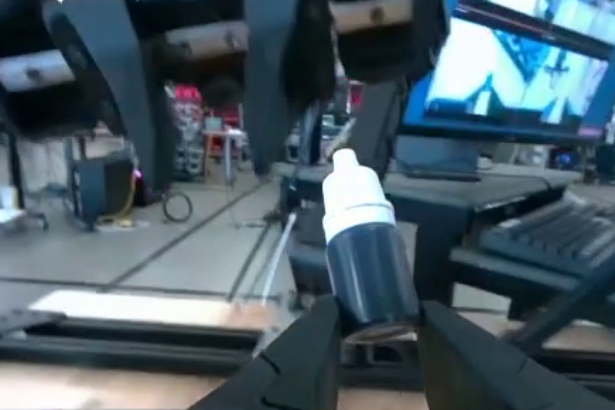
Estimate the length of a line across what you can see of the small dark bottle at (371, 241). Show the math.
Physical span ≈ 1.7 cm
Opposite edges: (327, 253), (399, 235)
Span in pixels = √((399 - 327)² + (253 - 235)²) = 74 px
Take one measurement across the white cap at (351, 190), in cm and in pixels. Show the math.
Physical span ≈ 1.4 cm
Opposite edges: (324, 197), (380, 183)
Span in pixels = √((380 - 324)² + (197 - 183)²) = 58 px
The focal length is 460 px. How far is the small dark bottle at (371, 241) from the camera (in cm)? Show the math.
Distance = focal length · physical span / span in pixels = 460 · 1.7 / 74 = 10.6 cm
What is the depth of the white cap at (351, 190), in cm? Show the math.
Distance = focal length · physical span / span in pixels = 460 · 1.4 / 58 = 11.1 cm
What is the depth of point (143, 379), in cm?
44.1
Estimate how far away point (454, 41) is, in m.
0.695
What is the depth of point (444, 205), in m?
0.703
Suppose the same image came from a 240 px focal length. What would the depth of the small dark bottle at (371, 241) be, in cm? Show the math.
Distance = focal length · physical span / span in pixels = 240 · 1.7 / 74 = 5.5 cm
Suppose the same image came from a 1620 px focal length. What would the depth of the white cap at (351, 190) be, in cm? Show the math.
Distance = focal length · physical span / span in pixels = 1620 · 1.4 / 58 = 39.1 cm
